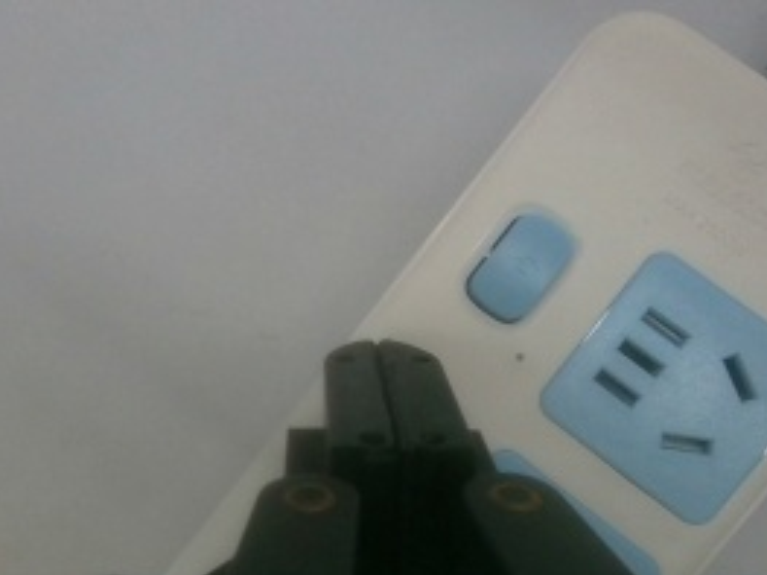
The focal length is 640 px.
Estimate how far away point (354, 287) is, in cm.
14.4
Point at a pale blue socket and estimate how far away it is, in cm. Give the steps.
Location: (683, 383)
Edges: (619, 469), (746, 305)
Size in pixels = √((746 − 619)² + (469 − 305)²) = 207 px
True size ≈ 3.5 cm
Depth = focal length × true size ÷ size in pixels = 640 × 3.5 ÷ 207 = 10.8 cm
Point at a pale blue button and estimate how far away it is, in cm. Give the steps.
Location: (517, 267)
Edges: (488, 311), (556, 220)
Size in pixels = √((556 − 488)² + (311 − 220)²) = 114 px
True size ≈ 1.9 cm
Depth = focal length × true size ÷ size in pixels = 640 × 1.9 ÷ 114 = 10.7 cm
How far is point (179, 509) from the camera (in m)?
0.15
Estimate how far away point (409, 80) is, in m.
0.14
